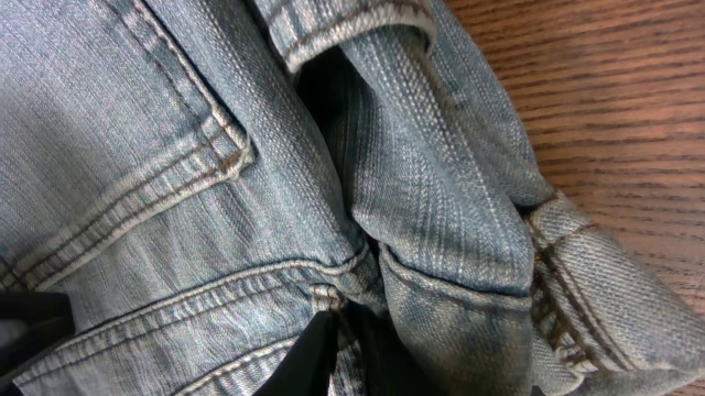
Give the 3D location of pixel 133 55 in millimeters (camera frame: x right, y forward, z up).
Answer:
(-65, 107, 43)

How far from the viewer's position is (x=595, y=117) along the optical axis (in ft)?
0.258

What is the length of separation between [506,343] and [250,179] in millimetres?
75

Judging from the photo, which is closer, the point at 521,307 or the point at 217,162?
the point at 521,307

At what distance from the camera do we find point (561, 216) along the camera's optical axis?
0.234ft

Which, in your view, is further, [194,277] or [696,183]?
[194,277]

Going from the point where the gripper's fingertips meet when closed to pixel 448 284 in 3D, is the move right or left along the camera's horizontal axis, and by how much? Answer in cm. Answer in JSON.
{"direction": "right", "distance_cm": 2.0}

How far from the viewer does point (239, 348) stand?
4.79 inches

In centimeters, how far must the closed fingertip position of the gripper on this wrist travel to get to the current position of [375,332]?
1.9

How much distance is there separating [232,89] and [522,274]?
76mm

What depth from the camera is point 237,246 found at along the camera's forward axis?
11.2 cm

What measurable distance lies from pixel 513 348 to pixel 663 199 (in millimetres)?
49

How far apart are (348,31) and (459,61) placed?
0.025 metres

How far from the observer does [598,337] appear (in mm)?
69

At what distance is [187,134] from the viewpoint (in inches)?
4.21

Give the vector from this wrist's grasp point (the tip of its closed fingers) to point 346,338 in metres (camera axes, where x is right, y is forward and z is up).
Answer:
(-0.001, -0.002, -0.002)

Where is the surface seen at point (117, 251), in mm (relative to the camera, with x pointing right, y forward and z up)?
(-88, 135, -21)

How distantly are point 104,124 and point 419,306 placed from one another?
0.118m

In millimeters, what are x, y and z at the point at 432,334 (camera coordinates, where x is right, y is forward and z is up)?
(17, 73, -28)

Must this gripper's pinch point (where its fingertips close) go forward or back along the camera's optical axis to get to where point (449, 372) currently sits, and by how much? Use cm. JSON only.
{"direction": "back", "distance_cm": 2.3}

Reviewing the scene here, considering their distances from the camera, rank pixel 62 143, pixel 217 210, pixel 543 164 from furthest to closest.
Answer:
1. pixel 62 143
2. pixel 217 210
3. pixel 543 164

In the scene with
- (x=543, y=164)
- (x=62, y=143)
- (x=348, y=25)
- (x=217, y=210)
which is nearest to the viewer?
(x=348, y=25)

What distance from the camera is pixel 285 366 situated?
6.3 centimetres

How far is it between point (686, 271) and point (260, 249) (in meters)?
0.108

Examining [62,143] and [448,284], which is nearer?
[448,284]

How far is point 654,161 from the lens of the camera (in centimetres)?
7.7

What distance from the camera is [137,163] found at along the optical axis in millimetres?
119
